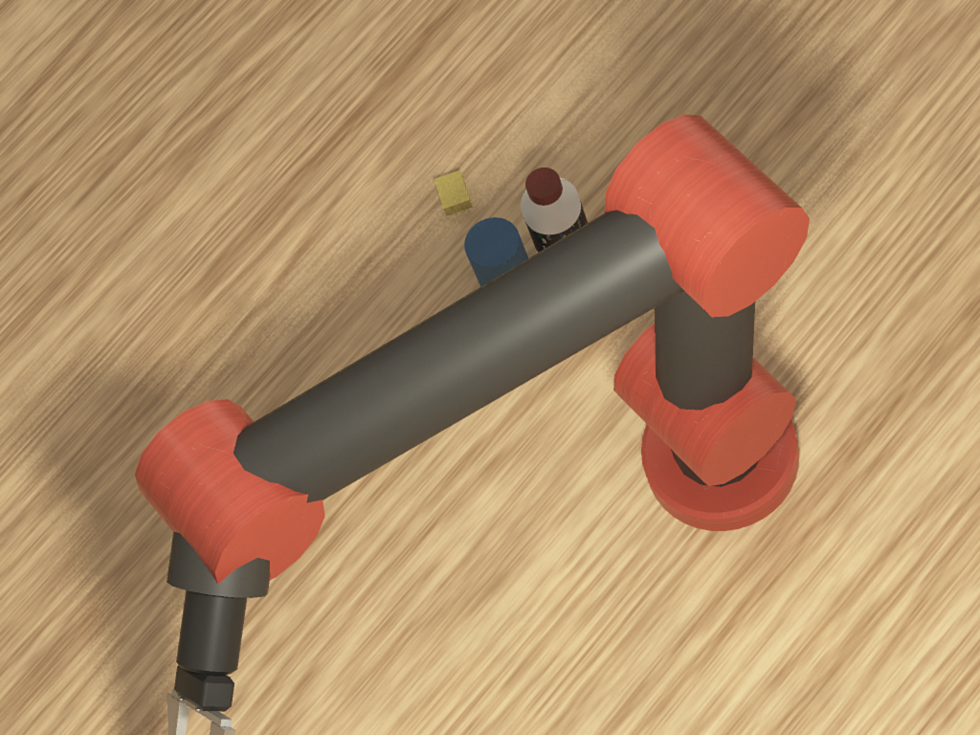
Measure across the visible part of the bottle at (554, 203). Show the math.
Real size ~ 5.0 cm
Edge pixels: (524, 215), (578, 195)
Size in pixels = sqrt((578 - 524)**2 + (215 - 195)**2) = 58 px
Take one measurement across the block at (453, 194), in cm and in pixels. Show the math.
Real size ~ 3.7 cm
Edge pixels: (447, 174), (459, 211)
Size in pixels = sqrt((459 - 447)**2 + (211 - 174)**2) = 39 px
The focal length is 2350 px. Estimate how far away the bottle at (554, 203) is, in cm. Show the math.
Depth = focal length * real size / size in pixels = 2350 * 5.0 / 58 = 202.6 cm
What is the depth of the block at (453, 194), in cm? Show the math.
Depth = focal length * real size / size in pixels = 2350 * 3.7 / 39 = 222.9 cm
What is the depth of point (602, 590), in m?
1.94
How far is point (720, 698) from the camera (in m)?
1.88
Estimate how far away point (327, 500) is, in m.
2.03
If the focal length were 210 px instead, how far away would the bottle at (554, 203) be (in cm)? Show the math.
Depth = focal length * real size / size in pixels = 210 * 5.0 / 58 = 18.1 cm
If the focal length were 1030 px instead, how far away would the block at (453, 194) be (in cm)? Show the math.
Depth = focal length * real size / size in pixels = 1030 * 3.7 / 39 = 97.7 cm
